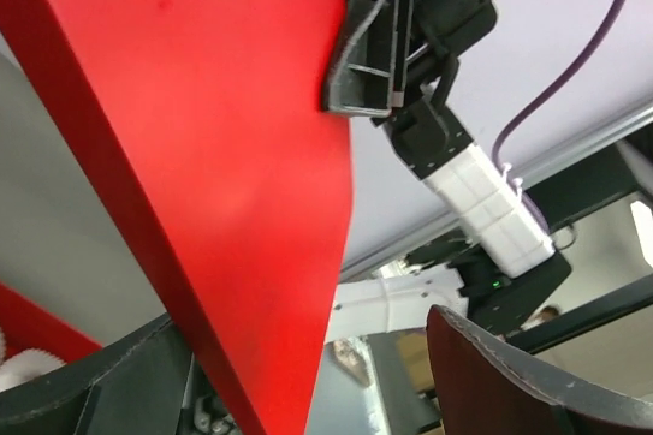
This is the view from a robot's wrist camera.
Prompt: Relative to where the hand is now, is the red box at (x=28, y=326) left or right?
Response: Left.

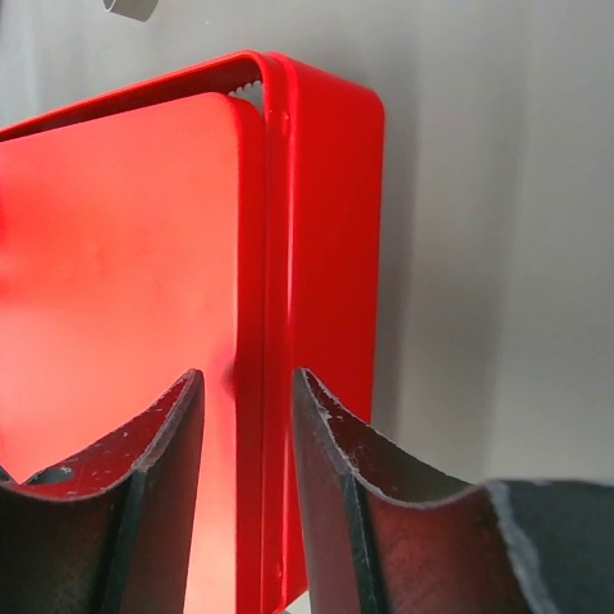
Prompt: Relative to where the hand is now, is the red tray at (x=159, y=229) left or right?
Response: Left.

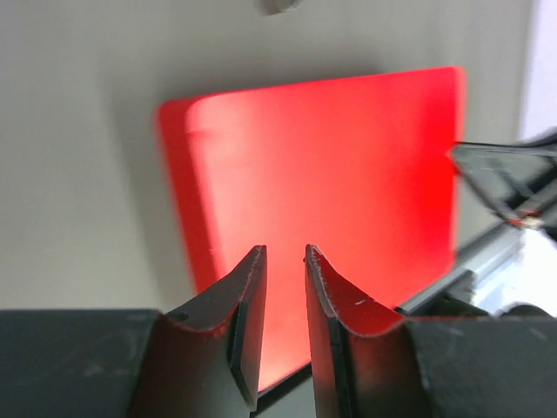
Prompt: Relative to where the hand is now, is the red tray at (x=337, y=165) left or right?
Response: Right.

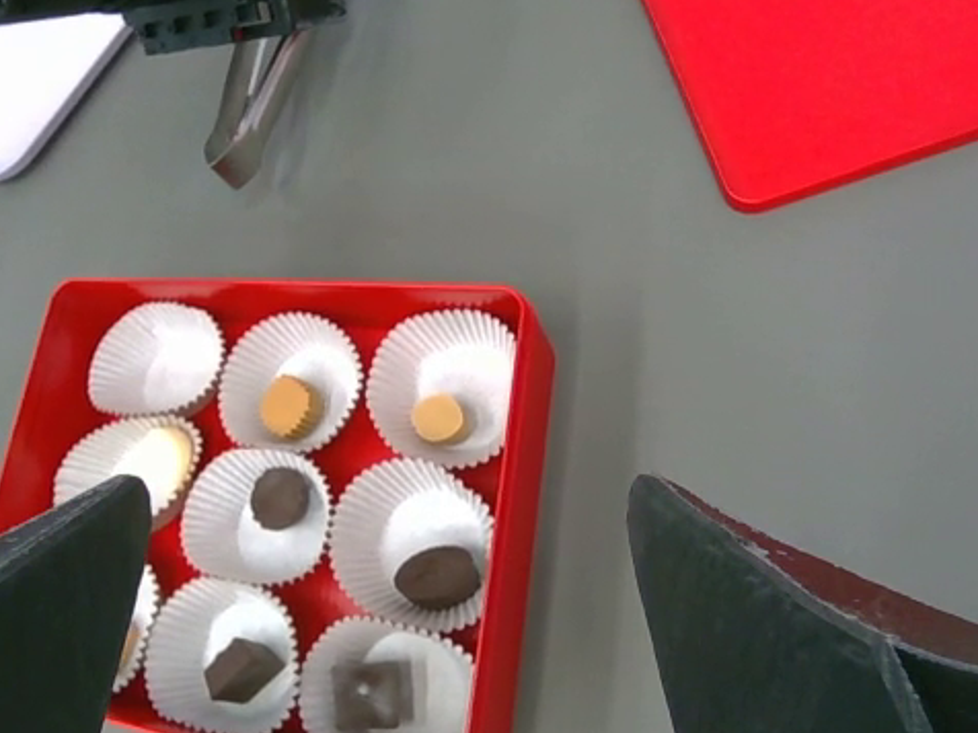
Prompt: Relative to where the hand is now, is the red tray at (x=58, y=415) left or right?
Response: Left.

